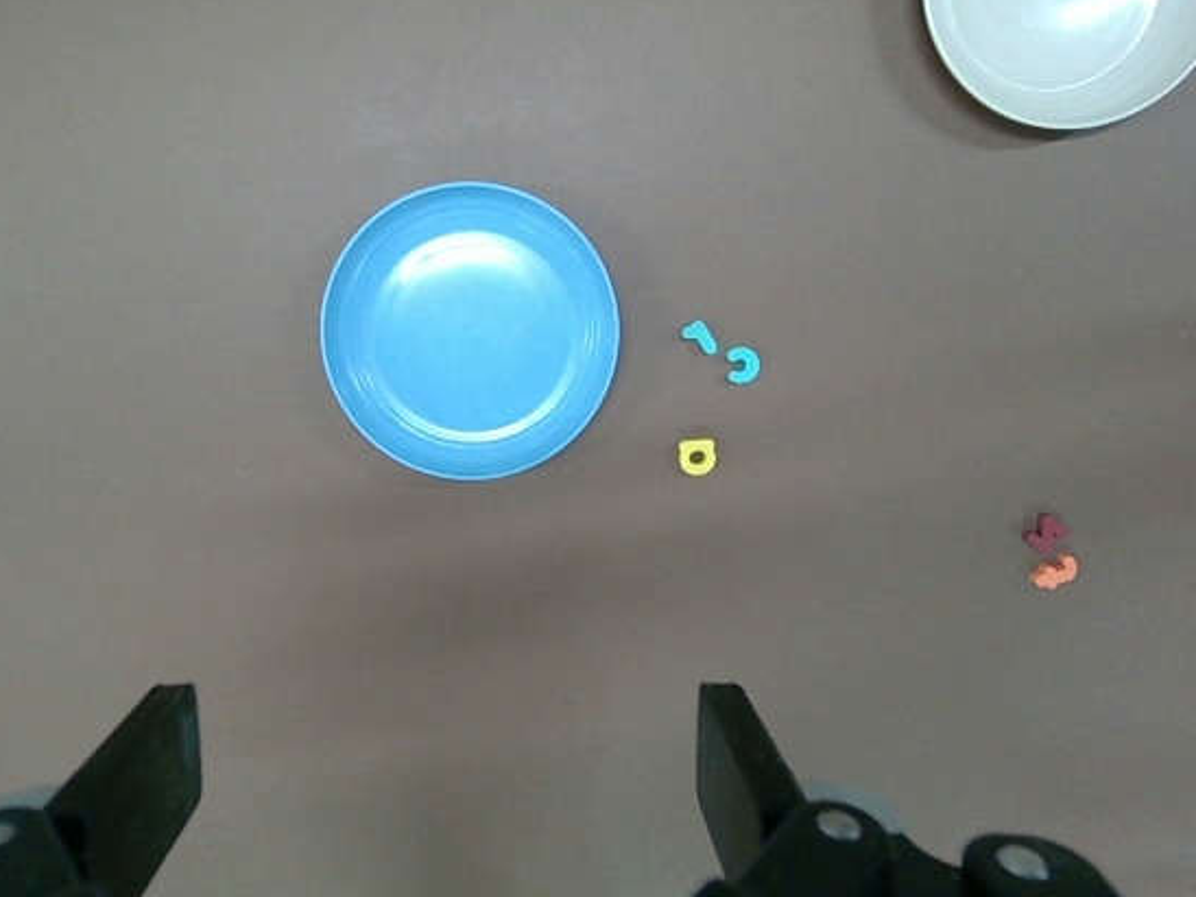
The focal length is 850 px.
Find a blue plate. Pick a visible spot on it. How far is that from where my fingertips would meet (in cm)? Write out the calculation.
Where the fingertips would meet: pixel (451, 702), depth ≈ 16.4 cm
Blue plate: pixel (470, 313), depth ≈ 57.2 cm
Ahead = object depth - fingertip depth = 57.2 - 16.4 = 40.8 cm
Right of the fingertips ≈ -1.3 cm
Down from the fingertips ≈ -10.9 cm
Straight-line distance = √(ahead² + right² + down²) = √(40.8² + (-1.3)² + (-10.9)²) = 42.3 cm
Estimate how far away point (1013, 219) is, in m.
0.571
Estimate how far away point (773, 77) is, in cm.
56.0
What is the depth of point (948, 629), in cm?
60.8
